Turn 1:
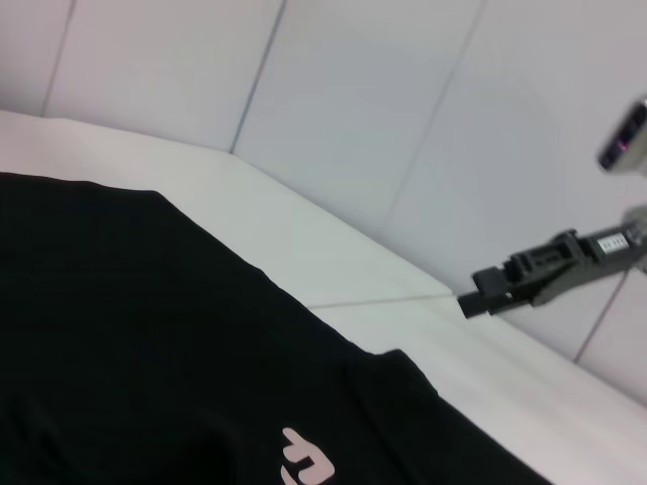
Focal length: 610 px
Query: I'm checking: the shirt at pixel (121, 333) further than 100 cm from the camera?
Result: no
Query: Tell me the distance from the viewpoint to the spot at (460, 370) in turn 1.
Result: 69.4 cm
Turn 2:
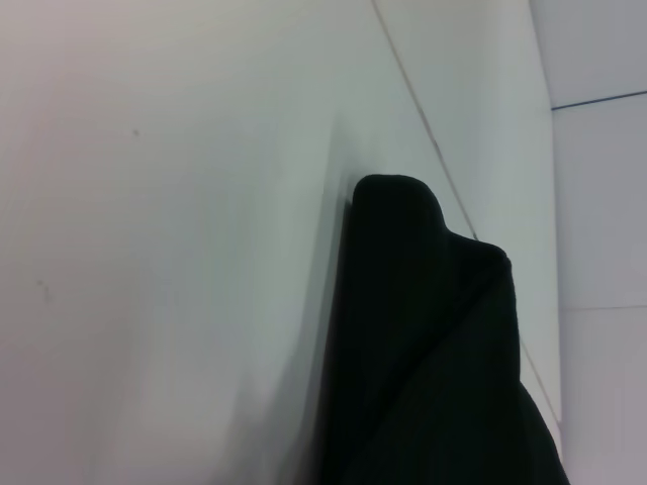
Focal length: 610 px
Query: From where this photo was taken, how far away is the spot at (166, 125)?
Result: 16.0 cm
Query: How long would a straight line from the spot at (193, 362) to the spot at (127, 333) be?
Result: 2.5 cm
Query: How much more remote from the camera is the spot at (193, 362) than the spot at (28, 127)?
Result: 3.8 cm
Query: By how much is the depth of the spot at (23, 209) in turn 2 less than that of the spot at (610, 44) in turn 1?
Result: 78.2 cm
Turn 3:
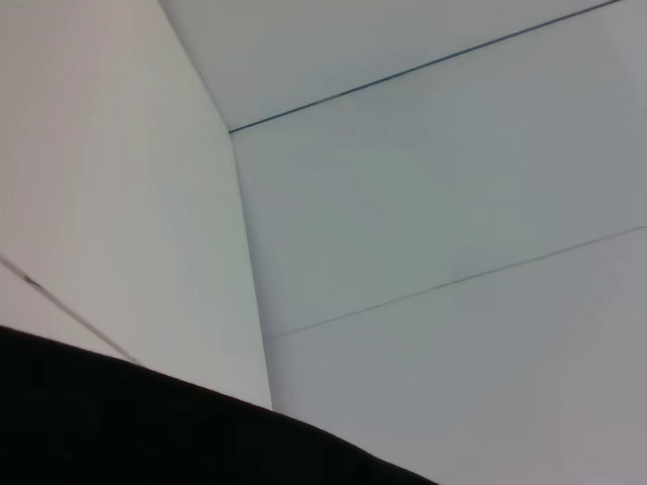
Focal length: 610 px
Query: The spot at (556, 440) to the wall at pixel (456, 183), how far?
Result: 37.2 cm
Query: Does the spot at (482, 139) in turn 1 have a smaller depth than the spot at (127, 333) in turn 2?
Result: no
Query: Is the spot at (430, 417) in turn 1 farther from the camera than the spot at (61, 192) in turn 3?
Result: yes
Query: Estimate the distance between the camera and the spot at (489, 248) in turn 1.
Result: 99.6 cm
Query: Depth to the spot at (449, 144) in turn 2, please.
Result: 43.3 cm
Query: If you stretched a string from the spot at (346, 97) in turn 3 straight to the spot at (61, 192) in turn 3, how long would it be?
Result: 67.6 cm
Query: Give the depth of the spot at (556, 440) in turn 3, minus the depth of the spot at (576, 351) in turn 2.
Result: -18.9 cm
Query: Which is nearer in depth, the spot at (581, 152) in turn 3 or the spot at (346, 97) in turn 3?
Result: the spot at (581, 152) in turn 3
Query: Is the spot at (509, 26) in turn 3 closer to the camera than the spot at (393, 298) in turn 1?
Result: no
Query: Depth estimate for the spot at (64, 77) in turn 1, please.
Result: 98.4 cm
